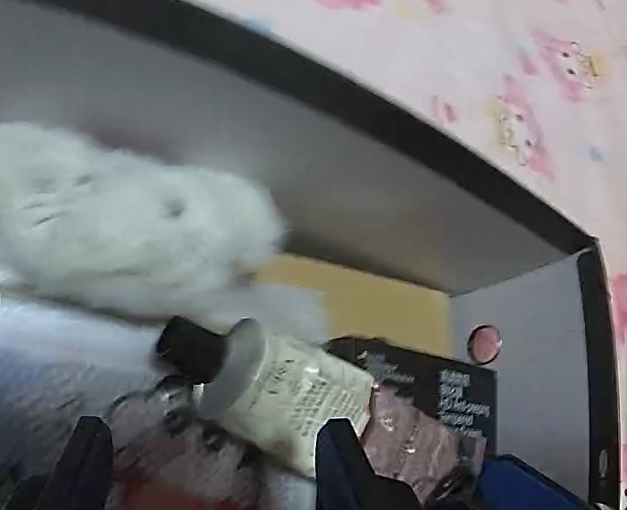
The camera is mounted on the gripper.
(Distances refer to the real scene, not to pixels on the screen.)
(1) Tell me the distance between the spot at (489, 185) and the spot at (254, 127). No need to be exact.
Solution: Roughly 9 cm in a straight line.
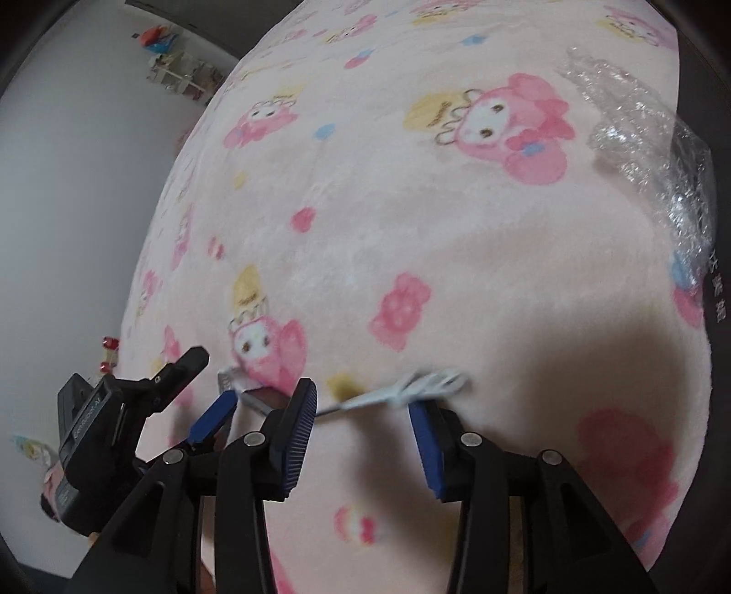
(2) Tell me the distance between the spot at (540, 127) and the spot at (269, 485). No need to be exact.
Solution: Roughly 18 cm in a straight line.
